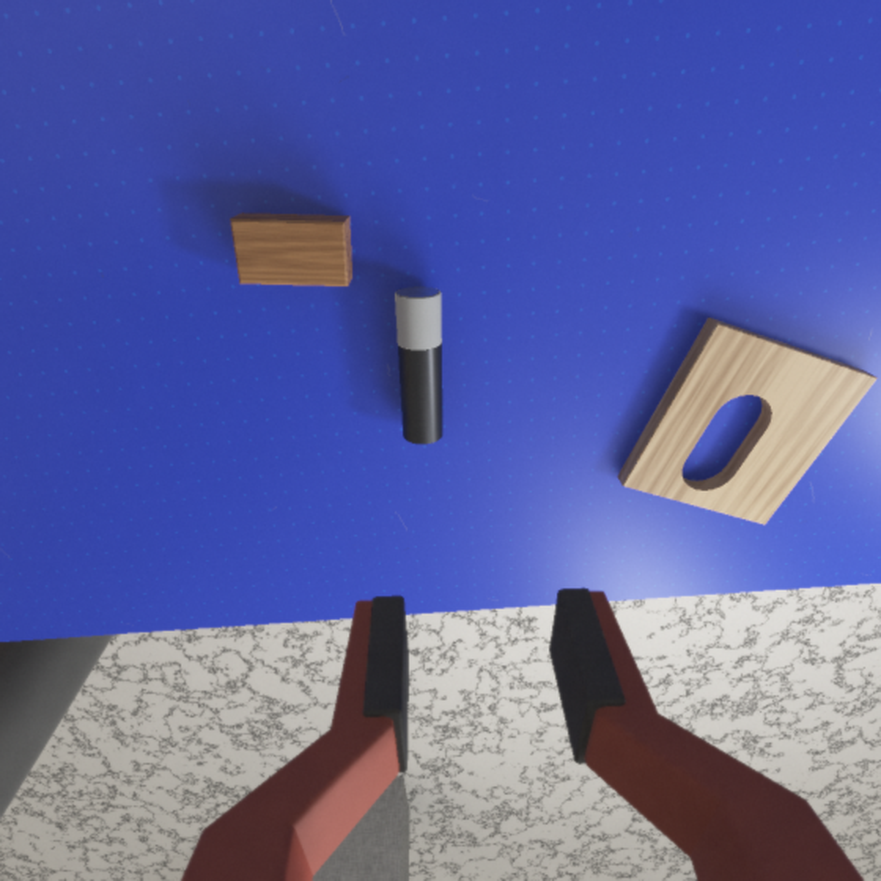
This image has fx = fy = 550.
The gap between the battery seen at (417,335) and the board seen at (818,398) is 9.2 centimetres.
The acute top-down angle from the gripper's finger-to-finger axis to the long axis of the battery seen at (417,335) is 90°.
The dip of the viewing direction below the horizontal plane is 60°.
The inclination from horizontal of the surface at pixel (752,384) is 0°.
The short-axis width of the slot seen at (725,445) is 2.7 centimetres.
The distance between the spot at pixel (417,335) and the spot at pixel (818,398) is 18.2 centimetres.
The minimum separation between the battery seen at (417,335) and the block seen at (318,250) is 1.8 centimetres.
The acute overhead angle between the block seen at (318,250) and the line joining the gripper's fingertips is 3°.
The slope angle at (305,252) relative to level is 0°.
